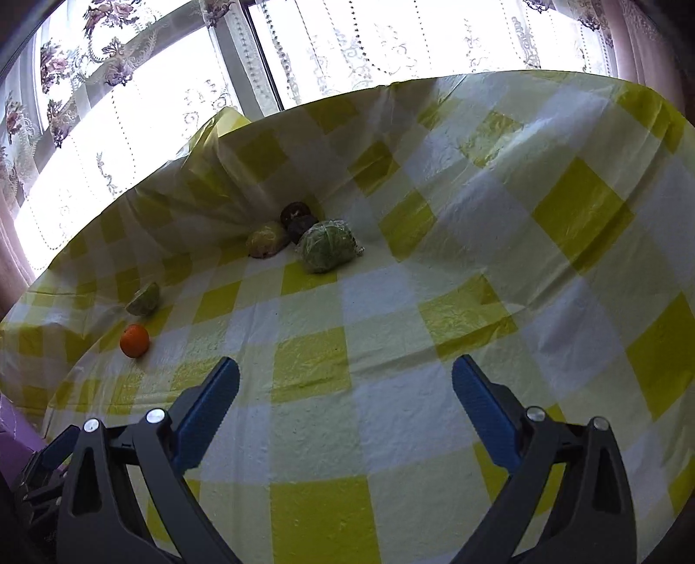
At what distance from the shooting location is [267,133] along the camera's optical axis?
31.1 cm

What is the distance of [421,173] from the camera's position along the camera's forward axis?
24.9 centimetres

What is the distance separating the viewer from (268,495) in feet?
0.37

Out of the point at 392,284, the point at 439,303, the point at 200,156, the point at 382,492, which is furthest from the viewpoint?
the point at 200,156

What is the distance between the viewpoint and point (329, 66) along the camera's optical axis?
309 millimetres

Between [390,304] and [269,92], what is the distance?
0.37 m

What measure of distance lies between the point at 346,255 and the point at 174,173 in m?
0.28

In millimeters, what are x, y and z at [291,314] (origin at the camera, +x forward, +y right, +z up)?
(230, -48, -25)

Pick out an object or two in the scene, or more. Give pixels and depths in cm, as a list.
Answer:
- dark fruit (299, 222): 31.5 cm
- wrapped green fruit (328, 246): 25.4 cm

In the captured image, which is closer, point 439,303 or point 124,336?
point 439,303

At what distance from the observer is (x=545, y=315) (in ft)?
0.45

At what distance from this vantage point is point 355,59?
30.6 centimetres

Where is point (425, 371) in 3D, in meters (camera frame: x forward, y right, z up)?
(0.154, 0.049, -0.053)

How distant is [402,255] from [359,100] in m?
0.23

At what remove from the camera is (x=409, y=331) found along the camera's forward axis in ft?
0.59

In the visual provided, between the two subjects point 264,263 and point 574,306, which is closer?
point 574,306

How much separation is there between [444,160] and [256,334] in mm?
238

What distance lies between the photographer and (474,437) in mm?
114
